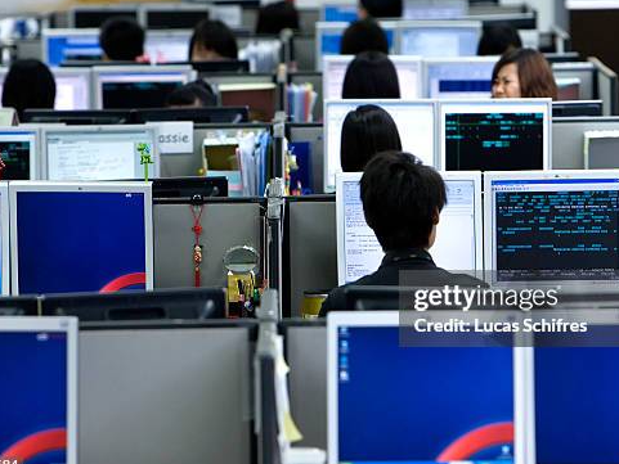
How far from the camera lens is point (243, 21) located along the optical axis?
1928 centimetres

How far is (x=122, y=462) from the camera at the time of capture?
17.3 feet

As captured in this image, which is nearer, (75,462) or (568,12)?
(75,462)

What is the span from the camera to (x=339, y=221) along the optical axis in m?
7.49

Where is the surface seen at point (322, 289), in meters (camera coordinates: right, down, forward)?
(0.04, 0.17, 7.86)

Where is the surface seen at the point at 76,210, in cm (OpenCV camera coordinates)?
(-63, -6, 721)

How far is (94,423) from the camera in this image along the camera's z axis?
525 centimetres

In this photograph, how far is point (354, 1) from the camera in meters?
20.7

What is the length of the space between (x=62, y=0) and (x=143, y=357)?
17213mm

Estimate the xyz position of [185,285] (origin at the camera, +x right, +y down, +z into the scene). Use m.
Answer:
(-0.37, 0.16, 7.84)

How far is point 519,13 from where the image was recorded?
58.8 feet

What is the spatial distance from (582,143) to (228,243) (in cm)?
209

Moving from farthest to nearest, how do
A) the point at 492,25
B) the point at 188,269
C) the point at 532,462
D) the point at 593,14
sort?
the point at 593,14 → the point at 492,25 → the point at 188,269 → the point at 532,462

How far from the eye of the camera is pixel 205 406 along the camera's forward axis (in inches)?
206

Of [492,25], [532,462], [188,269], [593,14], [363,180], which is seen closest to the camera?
[532,462]

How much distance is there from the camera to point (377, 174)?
6.26m

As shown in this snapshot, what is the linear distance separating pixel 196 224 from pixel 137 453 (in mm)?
2542

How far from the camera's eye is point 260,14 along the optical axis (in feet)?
56.2

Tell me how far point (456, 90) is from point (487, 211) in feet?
14.7

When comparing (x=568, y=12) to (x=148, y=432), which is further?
(x=568, y=12)

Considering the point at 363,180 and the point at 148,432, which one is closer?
the point at 148,432

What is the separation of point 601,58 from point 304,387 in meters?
14.9

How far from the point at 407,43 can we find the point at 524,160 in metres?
5.37
